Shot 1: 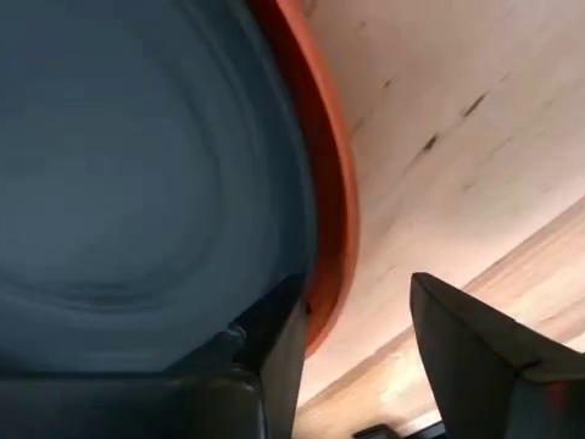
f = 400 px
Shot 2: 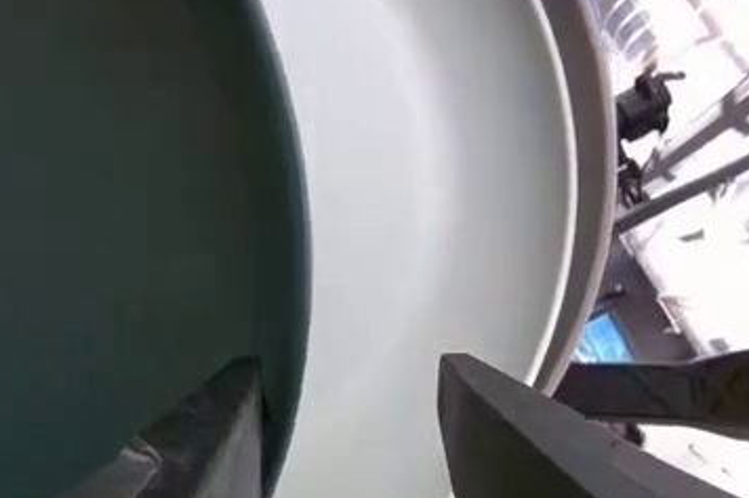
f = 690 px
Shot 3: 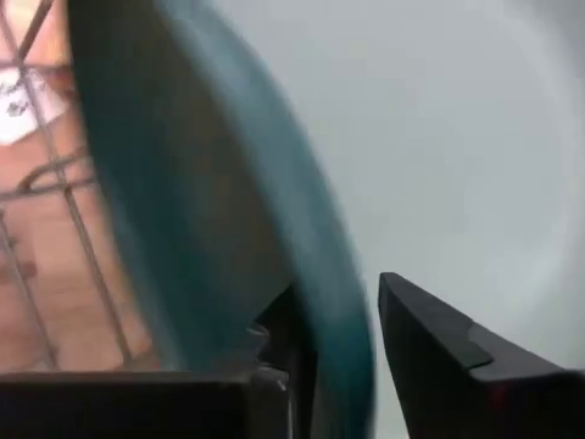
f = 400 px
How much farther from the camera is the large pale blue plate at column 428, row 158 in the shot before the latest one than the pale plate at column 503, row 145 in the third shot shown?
3 centimeters
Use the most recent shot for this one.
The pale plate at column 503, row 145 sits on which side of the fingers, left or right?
Right
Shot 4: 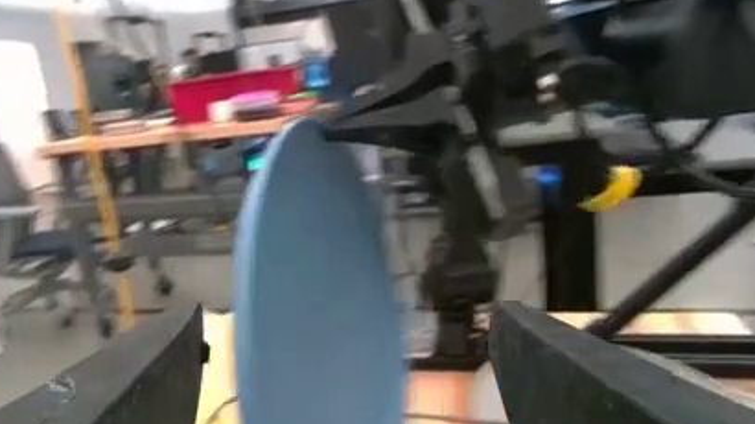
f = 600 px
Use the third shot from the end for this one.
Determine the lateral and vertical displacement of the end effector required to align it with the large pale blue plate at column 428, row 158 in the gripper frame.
Right 3 centimeters, up 2 centimeters
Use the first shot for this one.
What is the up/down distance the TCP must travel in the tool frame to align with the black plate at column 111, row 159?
Up 3 centimeters
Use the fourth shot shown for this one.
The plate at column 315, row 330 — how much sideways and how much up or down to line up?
Left 0 centimeters, down 10 centimeters
